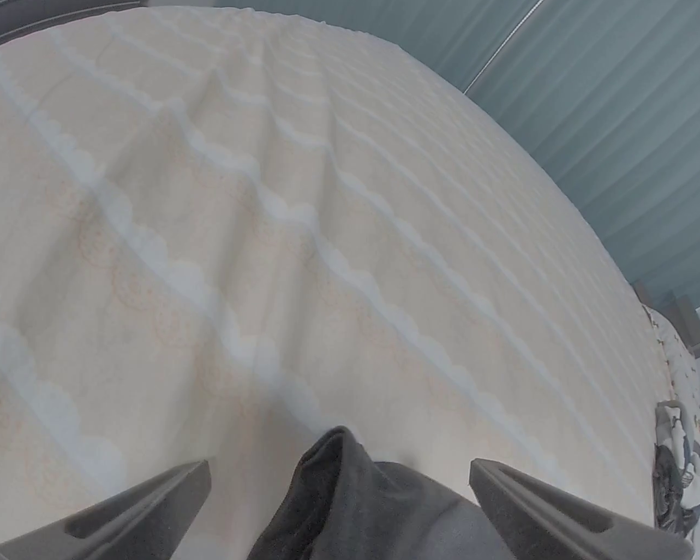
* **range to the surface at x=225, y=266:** 131 millimetres.
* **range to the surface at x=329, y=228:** 179 millimetres.
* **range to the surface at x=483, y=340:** 198 millimetres.
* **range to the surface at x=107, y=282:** 100 millimetres.
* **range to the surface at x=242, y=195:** 158 millimetres.
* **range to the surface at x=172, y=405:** 88 millimetres.
